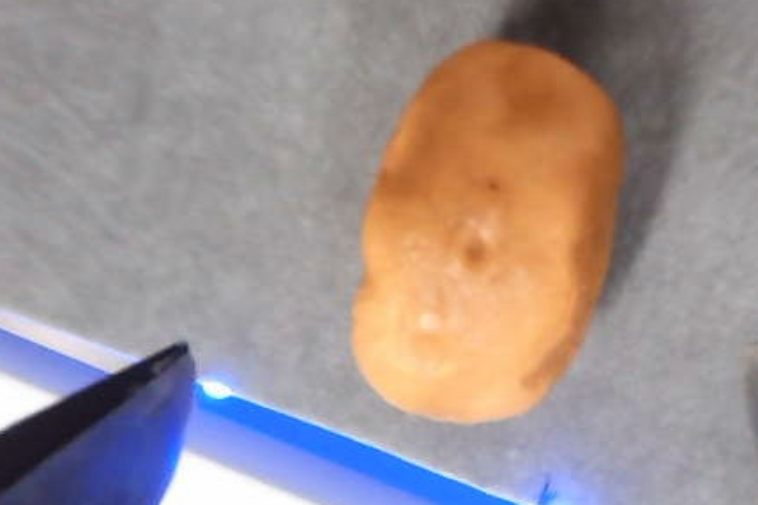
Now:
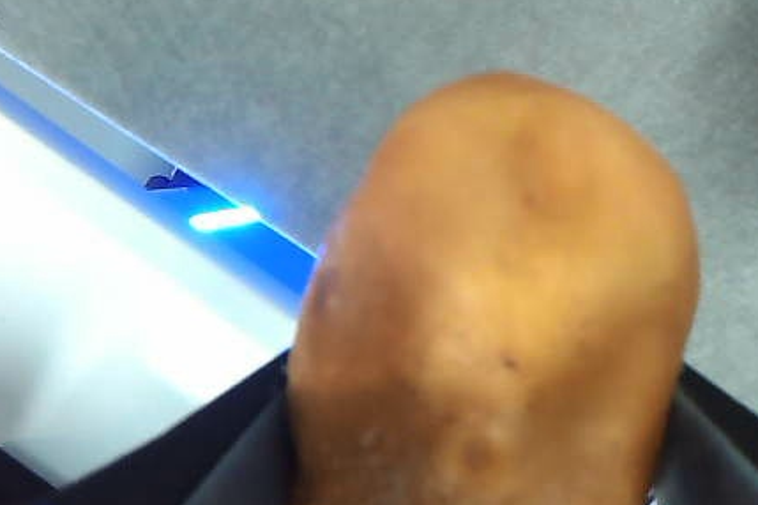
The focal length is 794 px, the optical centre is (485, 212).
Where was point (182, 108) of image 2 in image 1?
[143, 300]
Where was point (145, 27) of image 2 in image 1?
[73, 217]
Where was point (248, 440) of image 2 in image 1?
on the gripper
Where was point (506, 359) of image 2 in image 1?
moved
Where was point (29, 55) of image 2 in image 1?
out of view
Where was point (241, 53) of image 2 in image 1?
[186, 216]
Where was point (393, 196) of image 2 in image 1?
moved
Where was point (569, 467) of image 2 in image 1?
moved
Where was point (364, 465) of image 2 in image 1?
moved
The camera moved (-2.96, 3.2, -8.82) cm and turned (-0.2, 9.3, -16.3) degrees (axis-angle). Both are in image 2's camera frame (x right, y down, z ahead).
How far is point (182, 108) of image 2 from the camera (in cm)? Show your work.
Same point in image 1: (143, 300)
Lens distortion: small
Corrected for the turn = (143, 300) rotated by (0.2, -9.3, 16.3) degrees = (-33, 177)
Disparity in x = -33 - 182 = -215 px
Pixels from centre = -33 - 485 = -518 px
Depth = (focal length × move right - pixels from centre × move ahead) / disparity = (794 × (-2.96) - (-518) × (-8.82)) / (-215) = (-2350.24 - 4568.76) / (-215) = -6919 / (-215) = 32.2 cm
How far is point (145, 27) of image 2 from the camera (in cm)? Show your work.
Same point in image 1: (73, 217)
Lens distortion: small
Corrected for the turn = (73, 217) rotated by (0.2, -9.3, 16.3) degrees = (-88, 67)
Disparity in x = -88 - 145 = -233 px
Pixels from centre = -88 - 485 = -573 px
Depth = (focal length × move right - pixels from centre × move ahead) / disparity = (794 × (-2.96) - (-573) × (-8.82)) / (-233) = (-2350.24 - 5053.86) / (-233) = -7404.1 / (-233) = 31.8 cm
